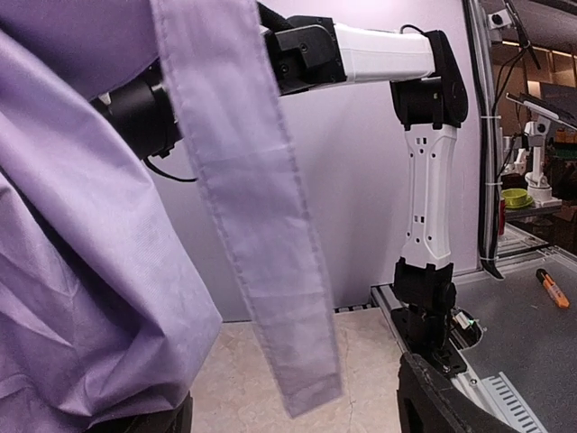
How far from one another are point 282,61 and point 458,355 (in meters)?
0.458

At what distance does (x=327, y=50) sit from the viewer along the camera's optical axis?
215 millimetres

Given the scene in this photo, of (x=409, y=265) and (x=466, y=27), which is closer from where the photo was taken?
(x=409, y=265)

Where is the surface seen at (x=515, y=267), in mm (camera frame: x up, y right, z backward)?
(-122, 549, -634)

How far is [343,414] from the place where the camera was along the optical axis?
0.353 m

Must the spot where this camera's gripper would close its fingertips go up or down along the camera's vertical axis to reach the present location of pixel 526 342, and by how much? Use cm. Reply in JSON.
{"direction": "down", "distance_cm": 15.3}

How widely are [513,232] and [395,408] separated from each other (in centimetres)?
79.7

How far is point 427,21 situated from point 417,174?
0.402m

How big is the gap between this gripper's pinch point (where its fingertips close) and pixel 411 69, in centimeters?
32.8

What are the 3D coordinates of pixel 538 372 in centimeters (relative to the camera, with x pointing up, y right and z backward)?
(-22.4, 36.1, -32.2)

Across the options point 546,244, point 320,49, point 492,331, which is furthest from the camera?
point 546,244

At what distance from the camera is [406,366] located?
90 millimetres

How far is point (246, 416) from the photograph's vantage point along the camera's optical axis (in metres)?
0.367

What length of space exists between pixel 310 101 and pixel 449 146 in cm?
30.9

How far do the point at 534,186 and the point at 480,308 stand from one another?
33.05 inches

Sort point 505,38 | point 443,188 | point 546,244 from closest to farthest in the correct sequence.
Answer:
point 443,188
point 505,38
point 546,244

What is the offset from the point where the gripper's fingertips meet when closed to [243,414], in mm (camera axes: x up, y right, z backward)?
(-215, -63, -276)

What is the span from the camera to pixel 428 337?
1.424 ft

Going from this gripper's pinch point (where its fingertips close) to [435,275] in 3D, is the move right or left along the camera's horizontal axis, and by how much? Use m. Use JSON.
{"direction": "right", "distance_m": 0.193}

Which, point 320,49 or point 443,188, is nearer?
point 320,49

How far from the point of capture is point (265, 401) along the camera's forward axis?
393mm

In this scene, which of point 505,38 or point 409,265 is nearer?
point 409,265

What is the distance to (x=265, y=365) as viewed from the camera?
0.471 m

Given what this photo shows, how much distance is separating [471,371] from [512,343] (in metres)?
0.103

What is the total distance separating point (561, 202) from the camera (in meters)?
0.968

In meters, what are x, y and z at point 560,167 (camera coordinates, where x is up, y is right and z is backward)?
(0.601, 3.268, -2.831)

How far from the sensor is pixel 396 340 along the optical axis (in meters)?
0.491
